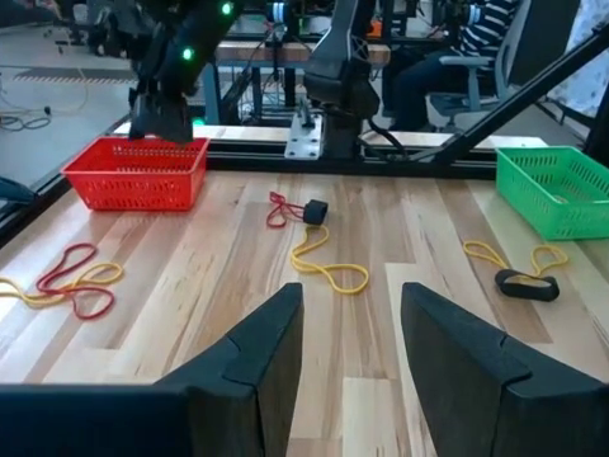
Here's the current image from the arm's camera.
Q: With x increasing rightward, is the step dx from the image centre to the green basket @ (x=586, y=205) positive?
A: yes
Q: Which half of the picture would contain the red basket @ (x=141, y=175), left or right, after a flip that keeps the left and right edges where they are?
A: left
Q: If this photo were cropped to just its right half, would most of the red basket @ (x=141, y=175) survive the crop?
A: no
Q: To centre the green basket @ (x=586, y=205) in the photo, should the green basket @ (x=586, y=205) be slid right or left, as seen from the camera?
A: left
